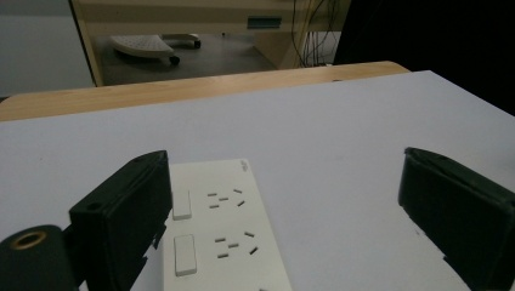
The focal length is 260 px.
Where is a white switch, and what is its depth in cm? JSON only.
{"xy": [185, 244], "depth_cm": 19.3}
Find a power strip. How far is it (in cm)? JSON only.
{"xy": [222, 256], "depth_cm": 19.2}
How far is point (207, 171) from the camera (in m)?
0.251
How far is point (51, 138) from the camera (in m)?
0.285
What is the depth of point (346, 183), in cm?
30.0
